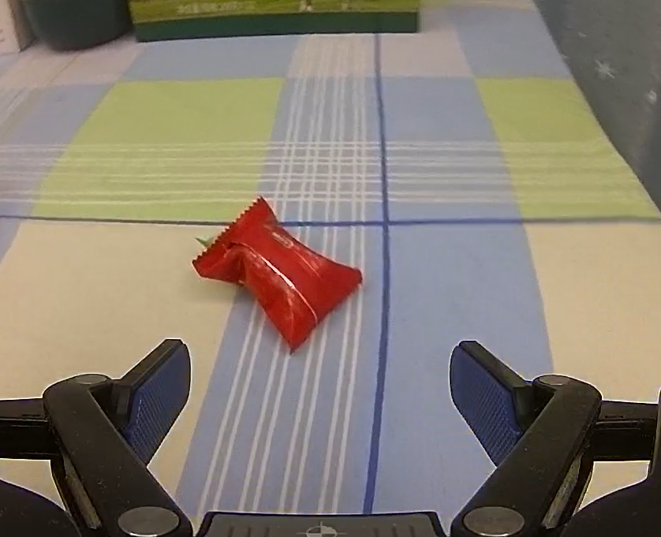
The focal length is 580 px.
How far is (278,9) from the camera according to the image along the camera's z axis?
49.9cm

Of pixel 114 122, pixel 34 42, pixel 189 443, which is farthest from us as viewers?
pixel 34 42

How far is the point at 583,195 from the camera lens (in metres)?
0.33

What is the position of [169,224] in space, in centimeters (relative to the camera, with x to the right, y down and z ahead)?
(-9.1, -2.4, 32.6)

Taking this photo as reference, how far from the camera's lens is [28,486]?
0.622 feet

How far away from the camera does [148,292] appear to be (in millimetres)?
289

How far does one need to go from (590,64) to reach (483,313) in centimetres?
59.6

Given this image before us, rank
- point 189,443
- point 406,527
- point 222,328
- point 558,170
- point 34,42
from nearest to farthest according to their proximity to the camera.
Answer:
point 406,527
point 189,443
point 222,328
point 558,170
point 34,42

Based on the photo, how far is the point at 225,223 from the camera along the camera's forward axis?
325 mm

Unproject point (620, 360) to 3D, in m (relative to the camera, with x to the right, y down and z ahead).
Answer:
(0.131, 0.044, 0.244)

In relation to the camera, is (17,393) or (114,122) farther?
(114,122)

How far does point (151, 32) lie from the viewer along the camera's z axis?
51.7cm

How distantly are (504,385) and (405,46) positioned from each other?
436 mm

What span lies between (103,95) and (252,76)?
0.410 feet

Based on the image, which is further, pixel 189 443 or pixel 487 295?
pixel 487 295

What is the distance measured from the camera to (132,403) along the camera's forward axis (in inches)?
3.84

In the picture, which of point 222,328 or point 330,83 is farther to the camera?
point 330,83

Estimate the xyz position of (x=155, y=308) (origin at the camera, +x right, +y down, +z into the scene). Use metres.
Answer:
(-0.085, 0.021, 0.282)

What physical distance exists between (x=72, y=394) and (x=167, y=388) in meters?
0.03

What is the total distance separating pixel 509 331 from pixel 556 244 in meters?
0.07

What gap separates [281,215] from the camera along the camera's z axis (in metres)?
0.33

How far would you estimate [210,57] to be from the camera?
486mm

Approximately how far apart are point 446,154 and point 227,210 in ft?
0.46
